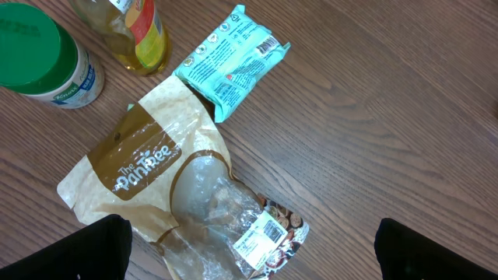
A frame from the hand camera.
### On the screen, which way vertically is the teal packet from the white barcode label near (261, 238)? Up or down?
Up

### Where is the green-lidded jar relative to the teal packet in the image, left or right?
Left

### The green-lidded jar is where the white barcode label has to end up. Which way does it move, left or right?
Left

